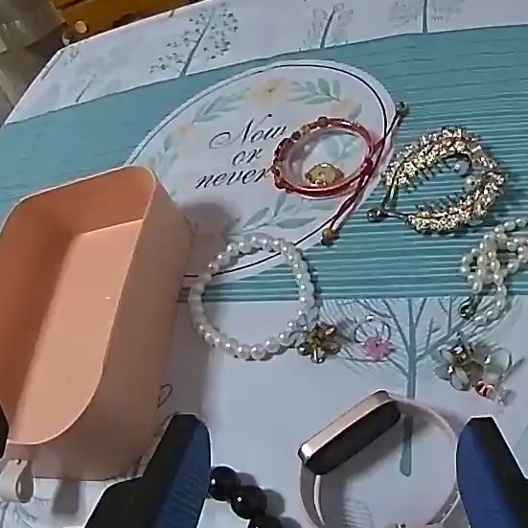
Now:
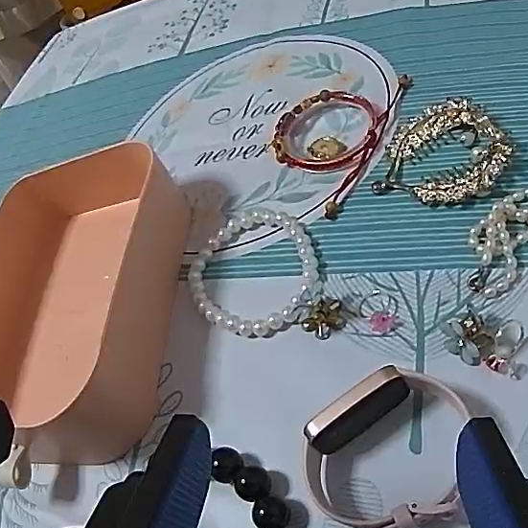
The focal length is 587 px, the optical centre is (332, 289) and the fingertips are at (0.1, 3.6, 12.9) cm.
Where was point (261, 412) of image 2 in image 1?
[257, 434]
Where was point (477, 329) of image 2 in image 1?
[467, 356]
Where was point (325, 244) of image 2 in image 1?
[321, 270]
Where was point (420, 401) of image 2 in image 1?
[410, 426]
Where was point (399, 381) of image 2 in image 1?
[390, 406]
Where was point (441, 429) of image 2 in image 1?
[430, 453]
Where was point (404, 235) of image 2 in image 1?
[398, 263]
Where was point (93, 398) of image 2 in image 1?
[94, 416]
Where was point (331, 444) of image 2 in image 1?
[324, 465]
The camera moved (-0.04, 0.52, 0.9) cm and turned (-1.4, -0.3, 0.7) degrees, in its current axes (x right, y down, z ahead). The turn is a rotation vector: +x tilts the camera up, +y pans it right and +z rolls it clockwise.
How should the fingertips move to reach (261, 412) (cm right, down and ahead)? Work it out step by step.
Match in image 1: (257, 434)
Lens distortion: small
Corrected for the turn = (257, 434) rotated by (1.4, 0.3, -0.7) degrees = (262, 420)
Shift in y = 420 - 412 = 8 px, too small to triangulate
Estimated depth ≈ 24.9 cm
Right of the camera = (x - centre x) * depth / focal length = (261 - 332) * 24.9 / 587 = -3.0 cm
Down from the camera = (y - centre y) * depth / focal length = (412 - 289) * 24.9 / 587 = 5.2 cm
From the fingertips = (right, down, depth) - fingertips = (-3.0, 5.2, 24.9) - (0.1, 3.6, 12.9) = (-3.1, 1.6, 12.0) cm
Would closing now pinch that exact spot? no
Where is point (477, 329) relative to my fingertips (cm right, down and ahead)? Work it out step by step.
Match in image 1: (467, 356)
Lens distortion: small
Corrected for the turn = (467, 356) rotated by (1.4, 0.3, -0.7) degrees = (471, 340)
Shift in y = 340 - 329 = 11 px
Pixels from centre = 340 - 289 = 51 px
Depth = (focal length * move down - pixels from centre * move ahead) / shift = (587 * 0.52 - 51 * 0.9) / 11 = (305.24 - 45.9) / 11 = 259.34 / 11 = 23.6 cm
Right of the camera = (x - centre x) * depth / focal length = (477 - 332) * 23.6 / 587 = 5.8 cm
Down from the camera = (y - centre y) * depth / focal length = (329 - 289) * 23.6 / 587 = 1.6 cm
From the fingertips = (right, down, depth) - fingertips = (5.8, 1.6, 23.6) - (0.1, 3.6, 12.9) = (5.7, -2.0, 10.7) cm
Would closing now pinch that exact spot? no
